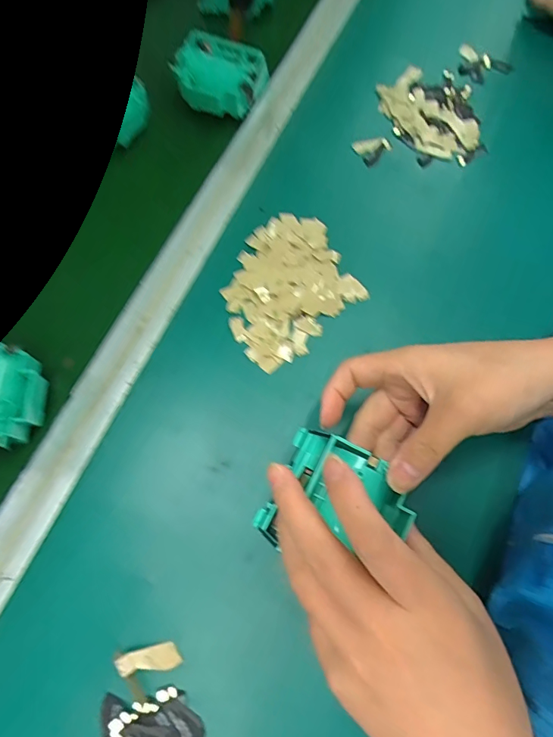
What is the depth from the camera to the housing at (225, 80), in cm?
41.9
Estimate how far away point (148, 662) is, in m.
0.275
